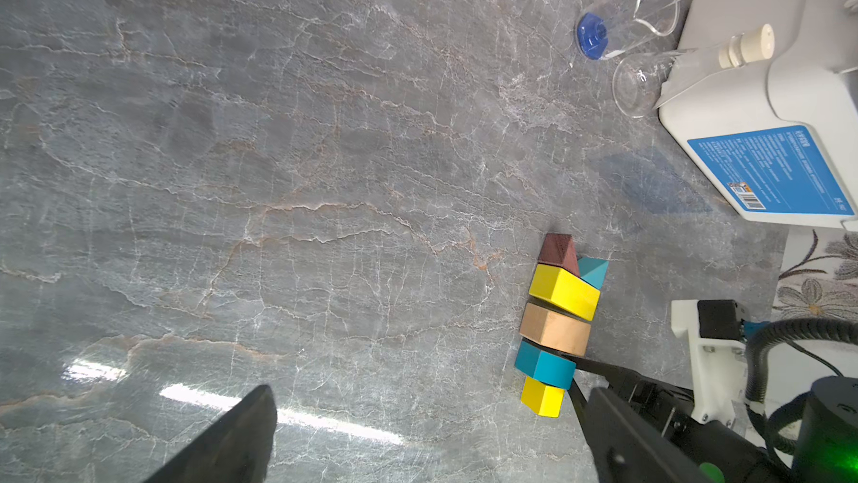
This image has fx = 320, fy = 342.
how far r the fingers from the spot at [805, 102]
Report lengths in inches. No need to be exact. 16 inches.
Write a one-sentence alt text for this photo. A row of colourful blocks lies on a grey marbled surface beside robot hardware, with glass vessels and a white jug near the top right.
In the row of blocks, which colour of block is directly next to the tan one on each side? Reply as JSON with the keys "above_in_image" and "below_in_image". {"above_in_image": "yellow", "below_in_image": "blue"}
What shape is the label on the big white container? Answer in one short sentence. The label is roughly rectangular.
